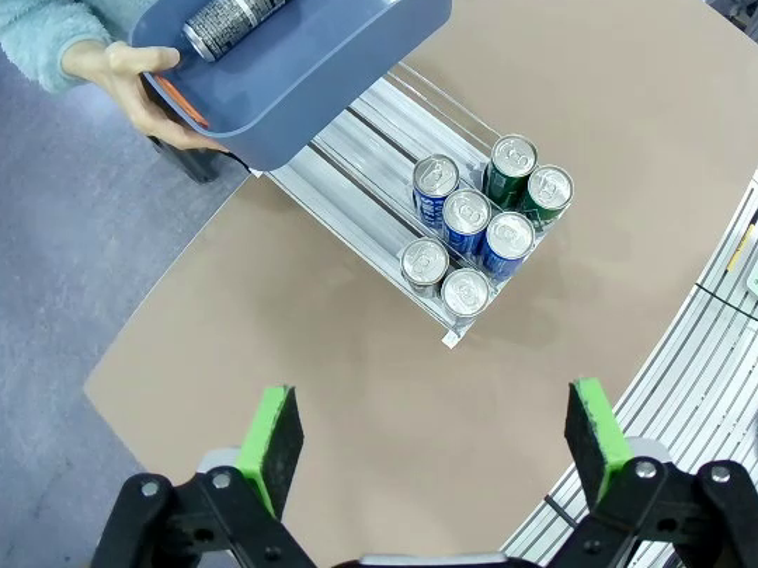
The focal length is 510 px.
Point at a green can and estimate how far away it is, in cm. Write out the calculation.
Location: (514, 154)
Edges: (490, 161), (525, 179)
Apparent size = √((525 - 490)² + (179 - 161)²) = 39 px
Actual size ≈ 4.3 cm
Distance = focal length × actual size / apparent size = 510 × 4.3 / 39 = 56.2 cm
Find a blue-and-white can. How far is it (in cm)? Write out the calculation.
Location: (468, 209)
Edges: (444, 211), (485, 229)
Apparent size = √((485 - 444)² + (229 - 211)²) = 45 px
Actual size ≈ 4.7 cm
Distance = focal length × actual size / apparent size = 510 × 4.7 / 45 = 53.3 cm
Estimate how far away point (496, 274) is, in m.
0.606
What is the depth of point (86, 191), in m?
1.621
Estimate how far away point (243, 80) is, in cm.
45.3
